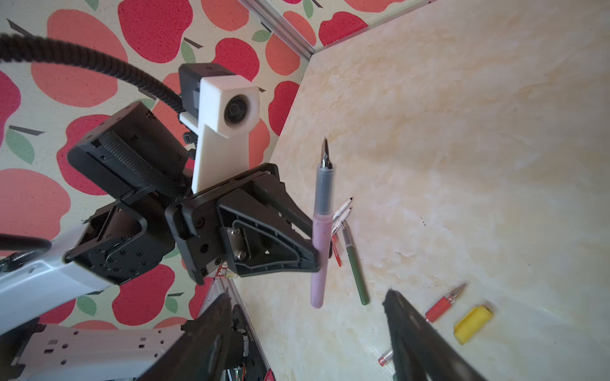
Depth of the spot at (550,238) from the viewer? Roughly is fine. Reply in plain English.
From the viewpoint of this photo, the spot at (550,238) is 19 cm away.

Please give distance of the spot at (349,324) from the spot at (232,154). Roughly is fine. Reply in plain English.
The 3D distance between the spot at (349,324) and the spot at (232,154) comes to 29 cm.

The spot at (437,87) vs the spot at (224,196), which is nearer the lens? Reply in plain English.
Between the spot at (437,87) and the spot at (224,196), the one that comes first in depth is the spot at (224,196).

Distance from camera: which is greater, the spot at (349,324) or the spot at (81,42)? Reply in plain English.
Checking the spot at (349,324) against the spot at (81,42), the farther from the camera turns out to be the spot at (81,42).

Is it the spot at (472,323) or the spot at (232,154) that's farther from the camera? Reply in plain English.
Between the spot at (472,323) and the spot at (232,154), the greater distance from the camera belongs to the spot at (472,323).

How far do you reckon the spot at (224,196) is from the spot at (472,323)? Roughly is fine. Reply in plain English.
The straight-line distance between the spot at (224,196) and the spot at (472,323) is 26 cm.

